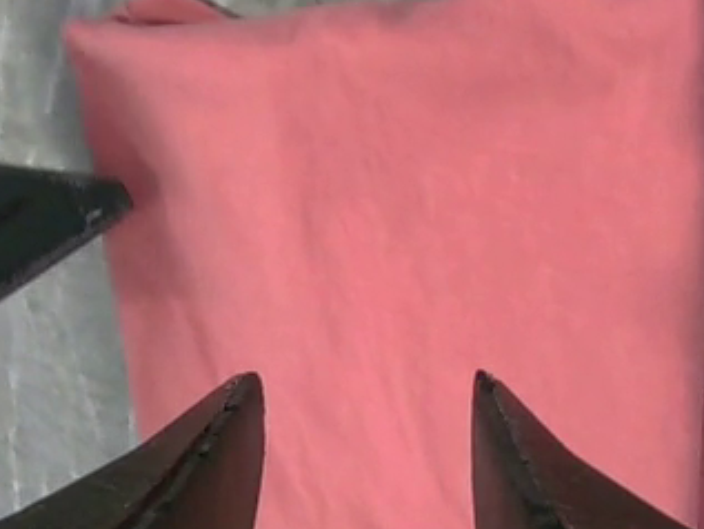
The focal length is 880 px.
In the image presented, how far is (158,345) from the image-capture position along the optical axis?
360 mm

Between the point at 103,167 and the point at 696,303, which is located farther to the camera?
the point at 103,167

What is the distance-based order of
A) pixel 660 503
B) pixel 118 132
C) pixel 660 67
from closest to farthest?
pixel 660 67, pixel 660 503, pixel 118 132

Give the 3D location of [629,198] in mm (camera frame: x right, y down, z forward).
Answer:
(64, -15, 197)

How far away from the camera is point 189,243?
326mm

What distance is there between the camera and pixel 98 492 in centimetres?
9.4

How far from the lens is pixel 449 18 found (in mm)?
214

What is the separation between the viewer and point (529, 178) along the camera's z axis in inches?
8.57

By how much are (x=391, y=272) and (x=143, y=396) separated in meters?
0.164

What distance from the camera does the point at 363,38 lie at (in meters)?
0.231

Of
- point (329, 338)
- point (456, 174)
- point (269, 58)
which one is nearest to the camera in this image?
point (456, 174)

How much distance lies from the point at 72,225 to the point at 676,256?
0.218 metres

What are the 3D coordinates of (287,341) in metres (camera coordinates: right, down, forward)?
(-0.022, 0.027, 0.304)

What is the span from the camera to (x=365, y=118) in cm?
24.2

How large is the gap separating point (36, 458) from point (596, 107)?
51.3cm

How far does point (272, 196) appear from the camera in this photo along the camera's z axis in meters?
0.280

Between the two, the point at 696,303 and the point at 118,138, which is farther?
the point at 118,138

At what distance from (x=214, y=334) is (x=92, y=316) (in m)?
0.152

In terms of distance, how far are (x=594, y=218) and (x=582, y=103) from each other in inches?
1.08

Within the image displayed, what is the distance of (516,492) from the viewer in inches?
3.64

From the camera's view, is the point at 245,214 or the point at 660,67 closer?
the point at 660,67

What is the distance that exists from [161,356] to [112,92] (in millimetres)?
108

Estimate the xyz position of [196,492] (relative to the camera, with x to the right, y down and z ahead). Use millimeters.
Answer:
(-18, 26, 101)
